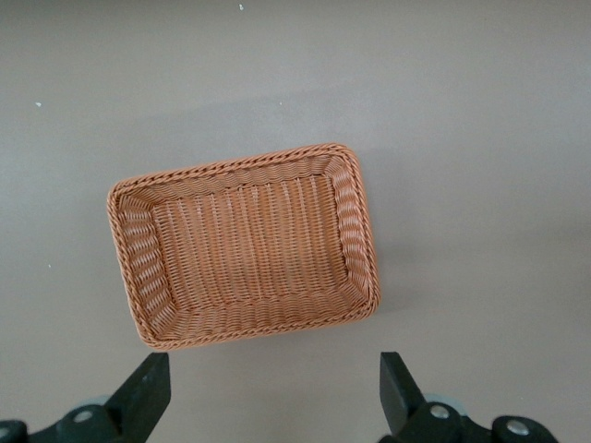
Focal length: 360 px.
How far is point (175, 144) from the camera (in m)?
0.530
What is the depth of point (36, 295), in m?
0.561
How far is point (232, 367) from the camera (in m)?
0.569
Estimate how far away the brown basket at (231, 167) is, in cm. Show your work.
Physical size ≈ 34.5 cm
Opposite edges: (120, 271), (370, 226)
Size in pixels = √((370 − 120)² + (271 − 226)²) = 254 px
Depth = focal length × physical size / size in pixels = 360 × 34.5 / 254 = 48.9 cm
